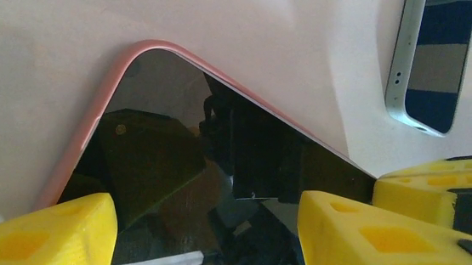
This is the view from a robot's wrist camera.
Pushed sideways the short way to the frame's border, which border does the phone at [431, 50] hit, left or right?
right
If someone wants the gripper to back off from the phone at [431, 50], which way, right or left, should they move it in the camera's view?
left
